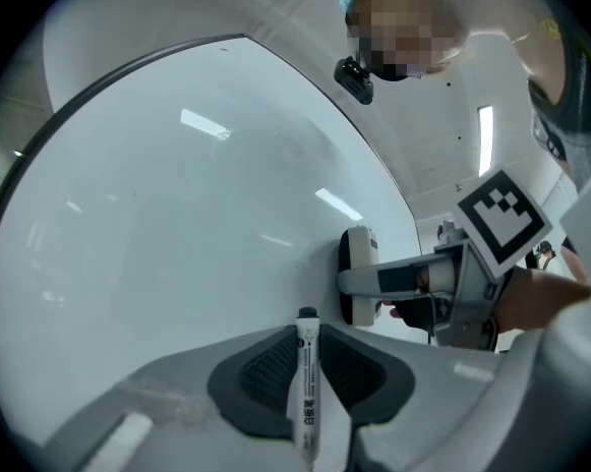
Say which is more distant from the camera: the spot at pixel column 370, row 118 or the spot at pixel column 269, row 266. the spot at pixel column 370, row 118
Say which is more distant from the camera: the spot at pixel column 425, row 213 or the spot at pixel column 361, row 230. the spot at pixel column 425, row 213
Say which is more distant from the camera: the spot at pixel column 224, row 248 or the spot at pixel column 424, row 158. the spot at pixel column 424, row 158
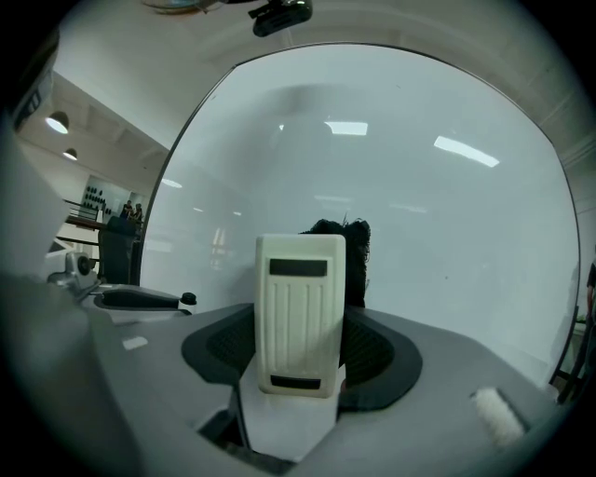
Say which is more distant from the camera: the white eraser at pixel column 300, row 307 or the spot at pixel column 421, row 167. the spot at pixel column 421, row 167
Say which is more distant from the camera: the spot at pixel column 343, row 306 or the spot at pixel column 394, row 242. the spot at pixel column 394, row 242
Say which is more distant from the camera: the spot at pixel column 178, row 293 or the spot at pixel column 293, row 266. the spot at pixel column 178, row 293
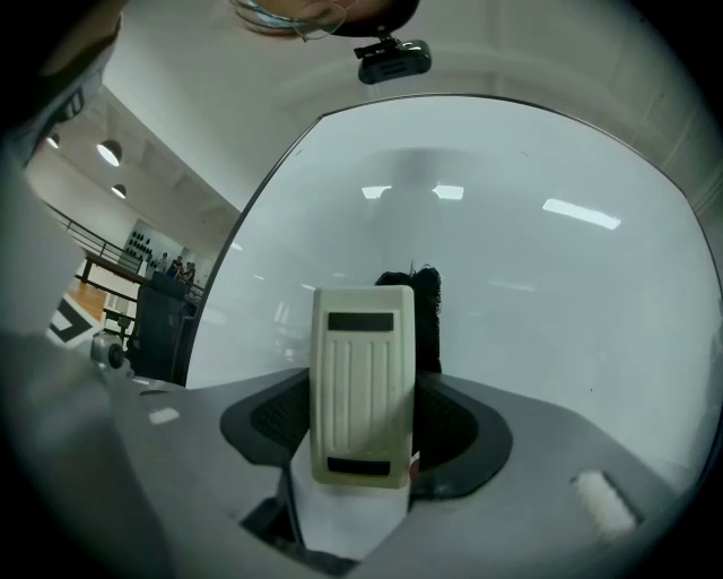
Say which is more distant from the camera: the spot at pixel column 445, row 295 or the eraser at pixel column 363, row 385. the spot at pixel column 445, row 295
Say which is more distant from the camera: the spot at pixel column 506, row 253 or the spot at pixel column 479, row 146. the spot at pixel column 479, row 146
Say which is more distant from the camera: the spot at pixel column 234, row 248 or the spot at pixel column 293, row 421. the spot at pixel column 234, row 248
